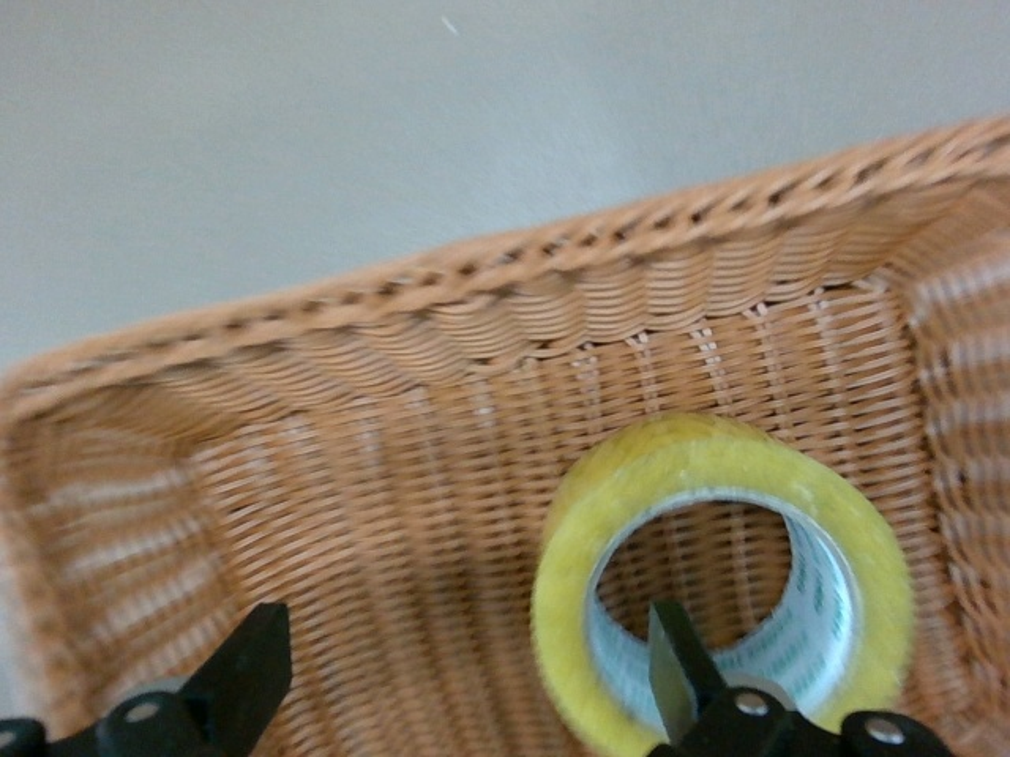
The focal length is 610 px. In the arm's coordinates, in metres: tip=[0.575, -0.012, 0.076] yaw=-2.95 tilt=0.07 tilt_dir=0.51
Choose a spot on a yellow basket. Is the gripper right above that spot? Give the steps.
Yellow basket: at (344, 448)
Going straight down, the gripper lands at: (496, 525)
Error right in the picture ≈ -0.057 m
Error up in the picture ≈ 0.030 m
Picture right, in the arm's axes = (cos(yaw), sin(yaw)) = (cos(-2.95), sin(-2.95)) = (-0.982, -0.190)
Picture up, in the arm's axes = (-sin(yaw), cos(yaw)) = (0.190, -0.982)
Move = error right × picture right + error up × picture up = -0.057 × (-0.982, -0.190) + 0.030 × (0.190, -0.982) = (0.062, -0.019) m
Target = tip + move = (0.575, -0.012) + (0.062, -0.019) = (0.637, -0.031) m
Length of the move = √(0.062² + (-0.019)²) = 0.065 m
Lined up (within 0.02 m)? 0.065 ≥ 0.02, so no
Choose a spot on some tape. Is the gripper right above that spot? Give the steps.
Tape: at (832, 642)
Going straight down, the gripper lands at: (496, 525)
Error right in the picture ≈ 0.110 m
Error up in the picture ≈ -0.025 m
Picture right, in the arm's axes = (cos(yaw), sin(yaw)) = (cos(-2.95), sin(-2.95)) = (-0.982, -0.190)
Picture up, in the arm's axes = (-sin(yaw), cos(yaw)) = (0.190, -0.982)
Move = error right × picture right + error up × picture up = 0.110 × (-0.982, -0.190) + (-0.025) × (0.190, -0.982) = (-0.113, 0.004) m
Target = tip + move = (0.575, -0.012) + (-0.113, 0.004) = (0.462, -0.008) m
Length of the move = √((-0.113)² + 0.004²) = 0.113 m
Lined up (within 0.02 m)? 0.113 ≥ 0.02, so no
